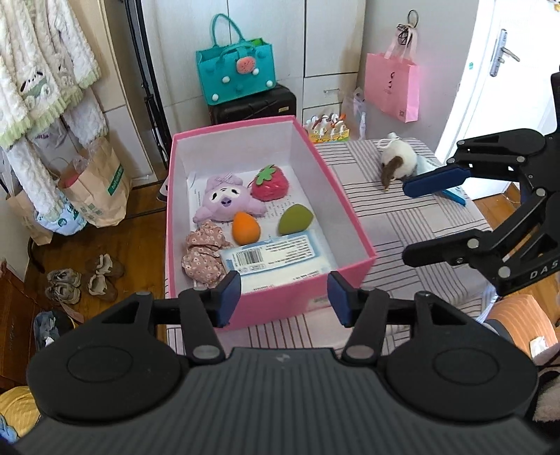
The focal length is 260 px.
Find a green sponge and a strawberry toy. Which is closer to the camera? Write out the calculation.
Green sponge: at (295, 219), depth ≈ 37.2 cm
Strawberry toy: at (270, 184), depth ≈ 41.3 cm
Compare the depths: 37.2 < 41.3
Closer: green sponge
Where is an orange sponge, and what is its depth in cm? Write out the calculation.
Position in the image: (245, 228)
Endpoints: (232, 228), (260, 228)
Span in the image = 260 − 232 = 28 px
Real span ≈ 4.0 cm
Depth = focal length × real span ÷ span in the image = 260 × 4.0 ÷ 28 = 37.1 cm
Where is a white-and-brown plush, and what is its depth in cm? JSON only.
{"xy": [399, 164], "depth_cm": 42.9}
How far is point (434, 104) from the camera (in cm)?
84.9
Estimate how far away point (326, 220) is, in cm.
36.7
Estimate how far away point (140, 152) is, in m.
1.21
